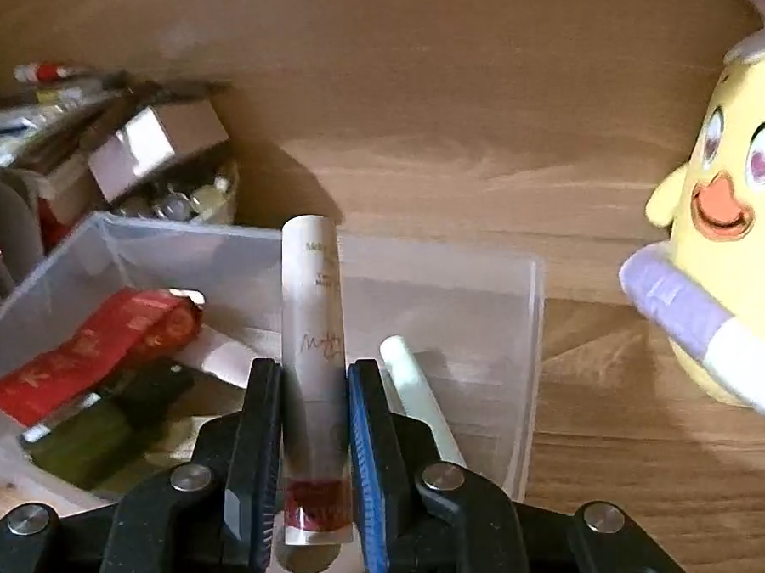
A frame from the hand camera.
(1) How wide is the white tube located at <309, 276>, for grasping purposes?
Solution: About 14 millimetres.
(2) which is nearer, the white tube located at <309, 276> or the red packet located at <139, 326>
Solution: The white tube.
